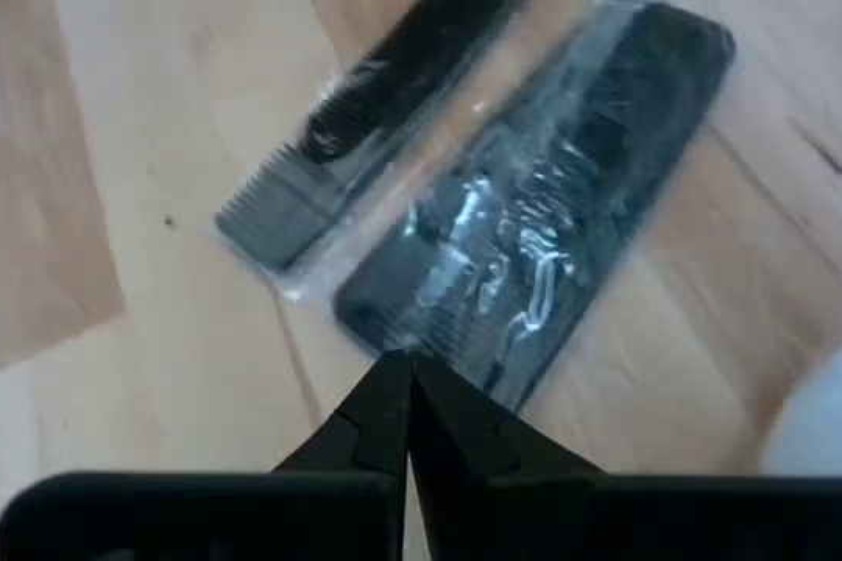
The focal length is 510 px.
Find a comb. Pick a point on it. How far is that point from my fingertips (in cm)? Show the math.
Where the fingertips would meet: pixel (409, 369), depth ≈ 10.9 cm
Comb: pixel (474, 285), depth ≈ 12.4 cm
Forward = object depth - fingertip depth = 12.4 - 10.9 = 1.5 cm
Right of the fingertips ≈ 1.7 cm
Down from the fingertips ≈ -1.8 cm
Straight-line distance = sqrt(forward^2 + right^2 + down^2) = sqrt(1.5^2 + 1.7^2 + (-1.8)^2) = 2.9 cm
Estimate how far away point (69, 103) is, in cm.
17.4
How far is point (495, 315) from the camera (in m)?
0.121
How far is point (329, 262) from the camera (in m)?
0.136
